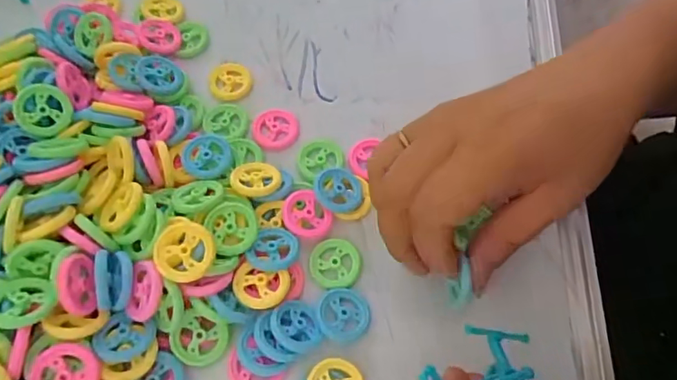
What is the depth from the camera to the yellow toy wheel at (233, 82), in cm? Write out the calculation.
Edge pixels: (208, 81), (253, 81)
Real size across the line of sight ≈ 3.1 cm
Size in the image = 253 - 208 = 45 px
Focal length ≈ 510 px
Depth = focal length × real size / size in the image = 510 × 3.1 / 45 = 35.1 cm
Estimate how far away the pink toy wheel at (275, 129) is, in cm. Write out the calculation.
Edge pixels: (251, 129), (299, 129)
Real size across the line of sight ≈ 3.2 cm
Size in the image = 299 - 251 = 48 px
Depth = focal length × real size / size in the image = 510 × 3.2 / 48 = 34.0 cm
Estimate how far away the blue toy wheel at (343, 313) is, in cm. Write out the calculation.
Edge pixels: (316, 315), (371, 315)
Real size across the line of sight ≈ 2.9 cm
Size in the image = 371 - 316 = 55 px
Depth = focal length × real size / size in the image = 510 × 2.9 / 55 = 26.9 cm
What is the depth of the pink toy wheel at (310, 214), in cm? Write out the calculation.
Edge pixels: (281, 214), (332, 214)
Real size across the line of sight ≈ 3.0 cm
Size in the image = 332 - 281 = 51 px
Depth = focal length × real size / size in the image = 510 × 3.0 / 51 = 30.0 cm
